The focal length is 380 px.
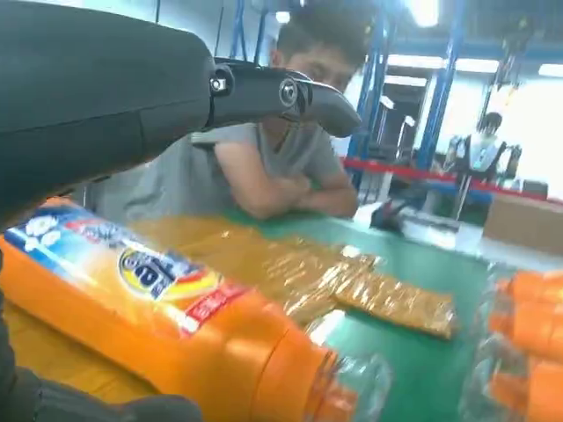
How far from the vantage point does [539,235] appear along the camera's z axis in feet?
3.054

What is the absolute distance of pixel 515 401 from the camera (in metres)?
0.229

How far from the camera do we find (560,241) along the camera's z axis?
0.915m

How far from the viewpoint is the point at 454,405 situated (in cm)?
25.7
